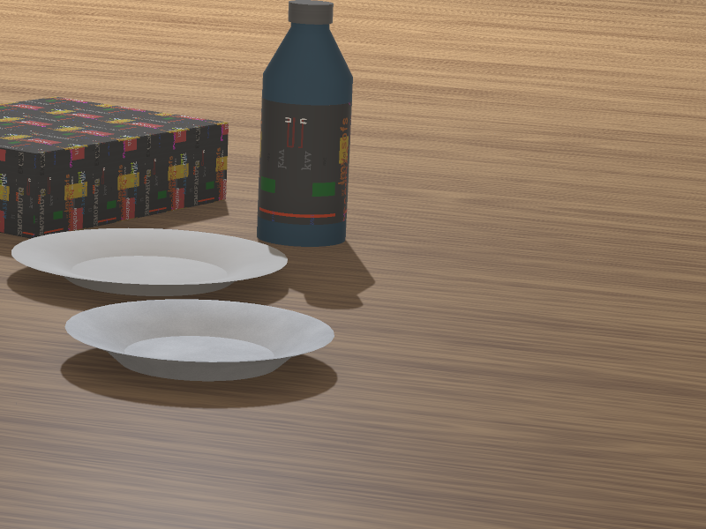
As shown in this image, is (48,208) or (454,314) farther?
(48,208)

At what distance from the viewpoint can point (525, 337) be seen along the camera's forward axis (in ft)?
4.726

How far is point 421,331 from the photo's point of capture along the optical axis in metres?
1.442

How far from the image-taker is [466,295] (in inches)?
60.74

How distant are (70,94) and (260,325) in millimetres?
972

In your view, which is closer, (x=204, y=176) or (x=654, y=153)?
(x=204, y=176)

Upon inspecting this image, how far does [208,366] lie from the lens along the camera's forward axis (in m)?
1.290

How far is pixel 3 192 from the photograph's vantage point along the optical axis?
1.661m

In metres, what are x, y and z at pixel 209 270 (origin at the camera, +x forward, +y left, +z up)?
(1.563, 0.090, -0.004)

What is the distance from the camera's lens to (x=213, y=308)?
1.410 m

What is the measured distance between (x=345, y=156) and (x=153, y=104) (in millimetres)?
638

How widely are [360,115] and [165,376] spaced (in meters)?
0.989

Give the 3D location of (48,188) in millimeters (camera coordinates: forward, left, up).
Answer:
(1655, 203, 51)

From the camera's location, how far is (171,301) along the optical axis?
141.1 centimetres

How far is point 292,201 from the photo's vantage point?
1664 mm

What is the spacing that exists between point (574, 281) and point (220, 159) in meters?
0.331

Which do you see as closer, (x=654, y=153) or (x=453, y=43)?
(x=654, y=153)
